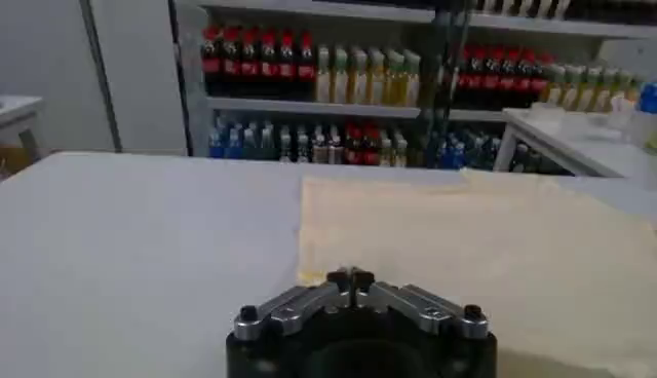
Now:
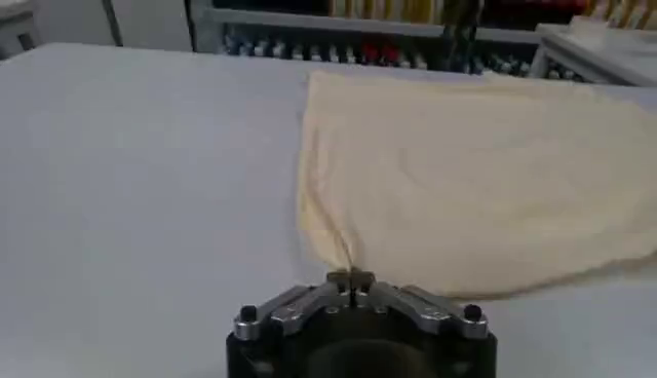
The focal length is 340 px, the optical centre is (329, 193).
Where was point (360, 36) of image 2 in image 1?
[344, 117]
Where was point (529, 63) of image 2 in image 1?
[499, 138]
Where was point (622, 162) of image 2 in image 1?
[590, 265]
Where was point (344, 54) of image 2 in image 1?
[329, 134]
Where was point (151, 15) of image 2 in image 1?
[146, 97]
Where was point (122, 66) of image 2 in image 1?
[126, 176]
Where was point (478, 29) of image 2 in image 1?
[451, 110]
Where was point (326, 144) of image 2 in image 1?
[322, 262]
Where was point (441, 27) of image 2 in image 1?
[417, 109]
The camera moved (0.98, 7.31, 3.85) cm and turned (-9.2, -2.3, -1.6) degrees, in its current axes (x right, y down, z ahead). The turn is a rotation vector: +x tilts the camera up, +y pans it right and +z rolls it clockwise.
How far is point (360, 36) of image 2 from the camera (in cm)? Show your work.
Same point in image 1: (344, 117)
Lens distortion: small
With the camera's turn undone = (344, 117) rotated by (9.2, 2.3, 1.6) degrees = (362, 57)
Disparity in y = 57 - 36 = 21 px
Pixels from centre = 57 - 193 = -136 px
Depth = (focal length * move down - pixels from centre * move ahead) / disparity = (340 * 7.31 - (-136) * 3.85) / 21 = (2485.4 - (-523.6)) / 21 = 3009 / 21 = 143.3 cm
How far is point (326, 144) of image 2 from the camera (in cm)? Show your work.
Same point in image 1: (322, 262)
Lens distortion: small
With the camera's turn undone = (322, 262) rotated by (9.2, 2.3, 1.6) degrees = (335, 206)
Disparity in y = 206 - 144 = 62 px
Pixels from centre = 206 - 193 = 13 px
Depth = (focal length * move down - pixels from centre * move ahead) / disparity = (340 * 7.31 - 13 * 3.85) / 62 = (2485.4 - 50.05) / 62 = 2435.35 / 62 = 39.3 cm
